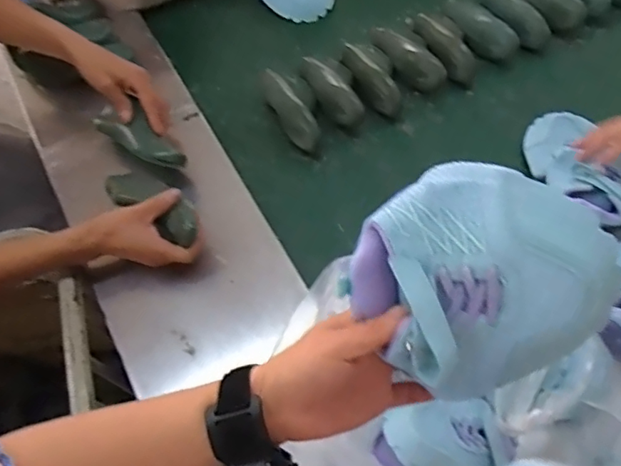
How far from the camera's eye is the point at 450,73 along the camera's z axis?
919 mm

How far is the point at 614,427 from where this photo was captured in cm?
53.8

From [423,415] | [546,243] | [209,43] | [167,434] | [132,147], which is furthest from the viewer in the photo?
[209,43]

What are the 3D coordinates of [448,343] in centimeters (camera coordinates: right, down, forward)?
(8.4, 6.7, 31.5)

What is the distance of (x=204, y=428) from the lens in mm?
339

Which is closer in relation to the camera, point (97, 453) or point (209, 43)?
point (97, 453)

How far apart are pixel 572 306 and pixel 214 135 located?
659 millimetres

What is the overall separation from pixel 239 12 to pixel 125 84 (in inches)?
13.75

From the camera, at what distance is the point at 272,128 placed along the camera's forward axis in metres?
0.90

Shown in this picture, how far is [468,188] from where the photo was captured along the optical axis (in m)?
0.32

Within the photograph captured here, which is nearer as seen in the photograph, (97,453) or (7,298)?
(97,453)

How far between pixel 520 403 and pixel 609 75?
67.6 centimetres

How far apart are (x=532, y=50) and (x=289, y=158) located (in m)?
0.49

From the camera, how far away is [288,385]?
1.092 feet

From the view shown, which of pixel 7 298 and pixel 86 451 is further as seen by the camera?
pixel 7 298

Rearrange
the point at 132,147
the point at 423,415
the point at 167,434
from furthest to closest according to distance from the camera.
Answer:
the point at 132,147, the point at 423,415, the point at 167,434

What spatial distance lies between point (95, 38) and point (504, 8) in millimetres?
718

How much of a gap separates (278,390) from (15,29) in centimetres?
77.9

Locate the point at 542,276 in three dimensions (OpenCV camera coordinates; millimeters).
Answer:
(138, 26, 305)

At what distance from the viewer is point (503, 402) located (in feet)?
1.74

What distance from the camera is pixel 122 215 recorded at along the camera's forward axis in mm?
698

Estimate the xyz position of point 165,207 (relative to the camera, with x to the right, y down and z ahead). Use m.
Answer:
(-0.179, -0.031, 0.692)

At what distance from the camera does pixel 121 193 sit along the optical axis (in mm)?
737
